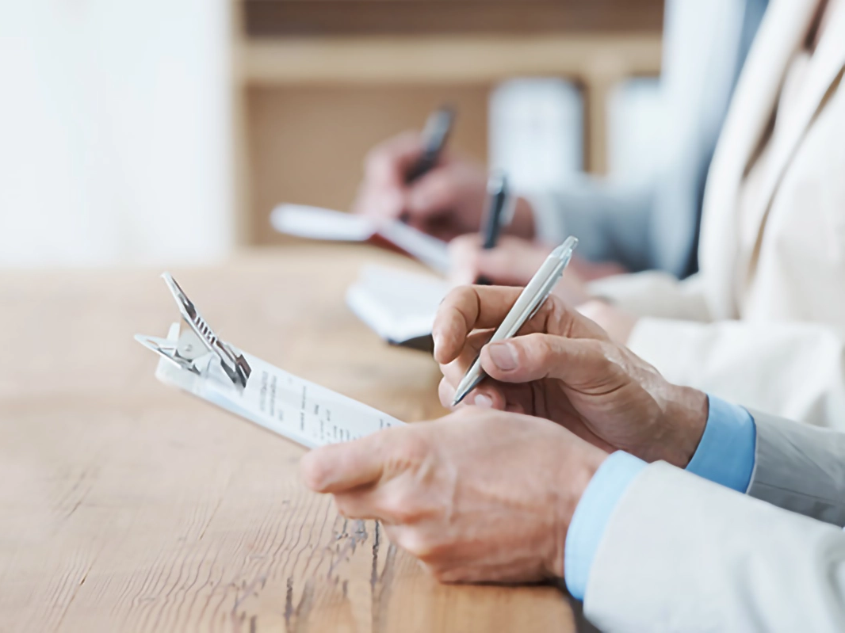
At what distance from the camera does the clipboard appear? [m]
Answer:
0.925 m.
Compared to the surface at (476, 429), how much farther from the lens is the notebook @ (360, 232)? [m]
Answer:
0.898 m.
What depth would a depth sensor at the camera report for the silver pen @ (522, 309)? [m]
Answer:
0.957 m.
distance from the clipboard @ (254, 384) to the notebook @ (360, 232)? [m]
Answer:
0.871 m.
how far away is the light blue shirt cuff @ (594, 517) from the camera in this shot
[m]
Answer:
0.854 m.
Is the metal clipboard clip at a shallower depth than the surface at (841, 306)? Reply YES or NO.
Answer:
YES.
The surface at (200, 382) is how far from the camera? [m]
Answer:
0.900 m.
